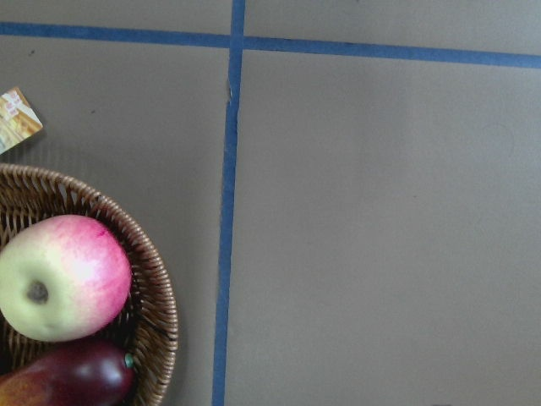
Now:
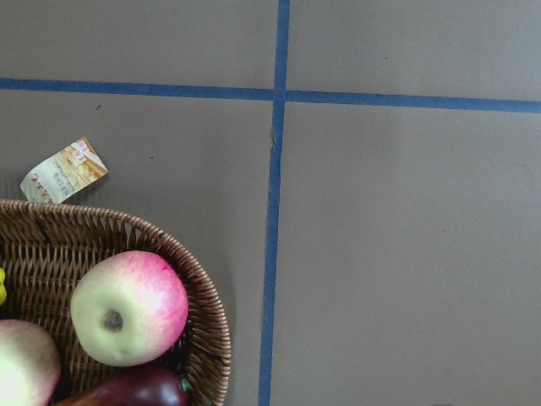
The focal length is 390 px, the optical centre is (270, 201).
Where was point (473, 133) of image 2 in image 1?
[451, 88]
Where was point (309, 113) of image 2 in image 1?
[270, 64]
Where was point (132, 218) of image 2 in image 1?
[64, 178]
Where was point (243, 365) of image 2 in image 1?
[197, 339]
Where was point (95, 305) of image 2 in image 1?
[16, 275]
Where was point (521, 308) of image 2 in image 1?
[494, 279]
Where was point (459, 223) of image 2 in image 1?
[431, 188]
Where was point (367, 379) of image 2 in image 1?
[329, 352]
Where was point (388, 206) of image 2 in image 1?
[355, 169]
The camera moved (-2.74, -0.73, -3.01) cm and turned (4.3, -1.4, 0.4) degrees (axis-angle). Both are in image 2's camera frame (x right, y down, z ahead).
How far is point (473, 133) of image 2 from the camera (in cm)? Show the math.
In image 1: (451, 88)
Lens distortion: small
Without the rotation = (451, 88) rotated by (-4.3, 1.4, -0.4) degrees = (458, 117)
Parallax in y = 117 - 133 = -16 px
Pixels from centre = 117 - 201 = -84 px
Depth = (focal length · move down - pixels from centre · move ahead) / parallax = (390 · (-0.73) - (-84) · (-3.01)) / (-16) = (-284.7 - 252.84) / (-16) = -537.54 / (-16) = 33.6 cm
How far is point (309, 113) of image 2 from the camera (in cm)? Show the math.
In image 1: (270, 64)
Lens distortion: small
Without the rotation = (270, 64) rotated by (-4.3, 1.4, -0.4) degrees = (279, 96)
Parallax in x = 279 - 309 = -30 px
Pixels from centre = 279 - 270 = 9 px
Depth = (focal length · move right - pixels from centre · move ahead) / parallax = (390 · (-2.74) - 9 · (-3.01)) / (-30) = (-1068.6 - (-27.09)) / (-30) = -1041.51 / (-30) = 34.7 cm
